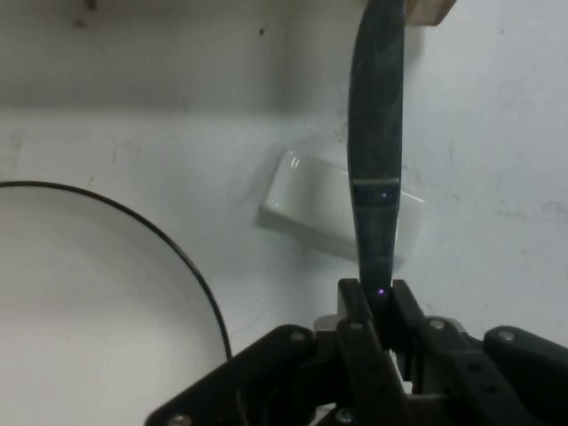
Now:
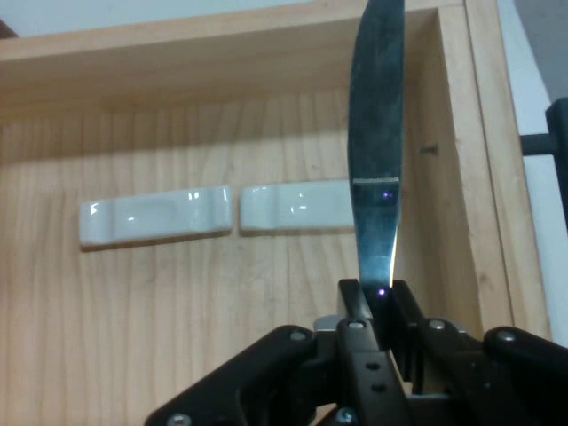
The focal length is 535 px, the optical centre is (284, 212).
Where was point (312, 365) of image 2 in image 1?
moved
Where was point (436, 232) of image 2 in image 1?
out of view
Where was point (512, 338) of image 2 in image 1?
on the gripper
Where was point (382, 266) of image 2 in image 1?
moved
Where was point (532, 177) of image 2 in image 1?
out of view
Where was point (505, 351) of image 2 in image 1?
on the gripper
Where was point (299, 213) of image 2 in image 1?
out of view
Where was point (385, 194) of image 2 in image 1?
moved
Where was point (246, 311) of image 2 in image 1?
out of view
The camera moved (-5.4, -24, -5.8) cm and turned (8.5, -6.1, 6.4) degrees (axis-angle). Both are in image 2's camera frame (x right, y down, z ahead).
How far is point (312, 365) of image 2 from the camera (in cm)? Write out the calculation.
Match in image 1: it moved, so can't triangulate
Depth ≈ 13.0 cm
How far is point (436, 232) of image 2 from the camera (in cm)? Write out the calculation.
Match in image 1: out of view, so can't triangulate
Depth ≈ 35.9 cm
